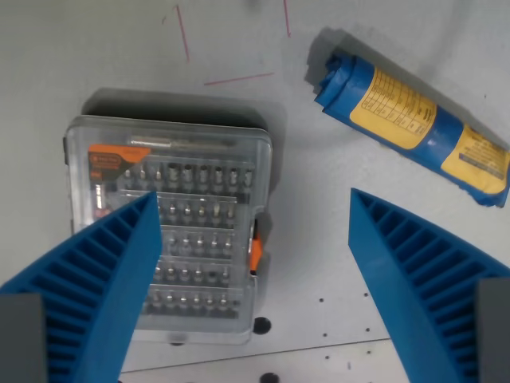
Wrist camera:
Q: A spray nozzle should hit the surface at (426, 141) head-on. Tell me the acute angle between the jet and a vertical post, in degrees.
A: 11
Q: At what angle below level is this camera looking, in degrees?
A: 65
